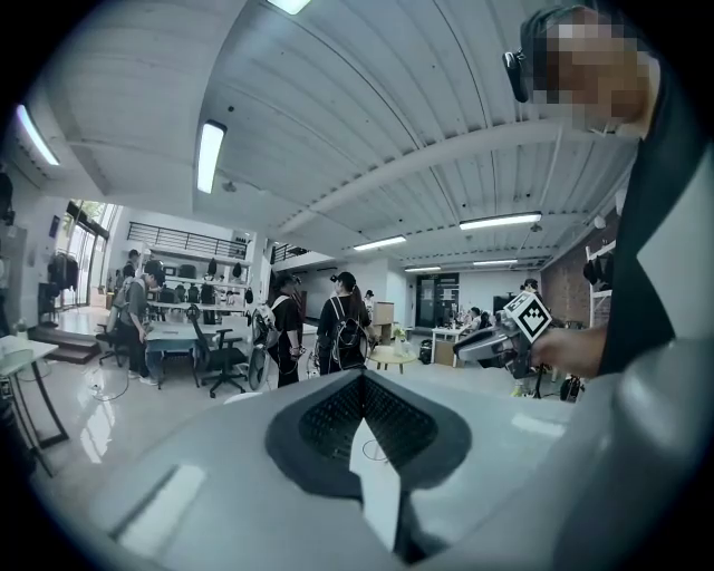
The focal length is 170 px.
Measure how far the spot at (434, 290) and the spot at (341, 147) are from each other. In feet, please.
~15.0 ft

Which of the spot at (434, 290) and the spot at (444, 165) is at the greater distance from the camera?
the spot at (434, 290)

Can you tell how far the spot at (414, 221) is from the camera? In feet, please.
~9.9 ft

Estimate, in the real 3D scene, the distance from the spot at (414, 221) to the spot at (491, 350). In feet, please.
~10.5 ft

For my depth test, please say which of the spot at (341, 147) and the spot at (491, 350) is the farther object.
the spot at (341, 147)

